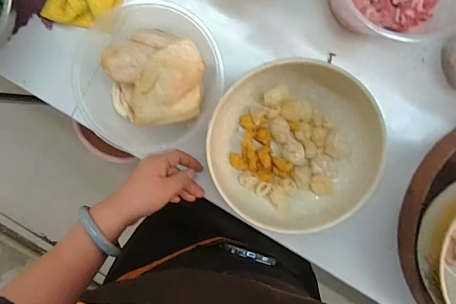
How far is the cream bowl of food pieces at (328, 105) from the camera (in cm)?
42.3
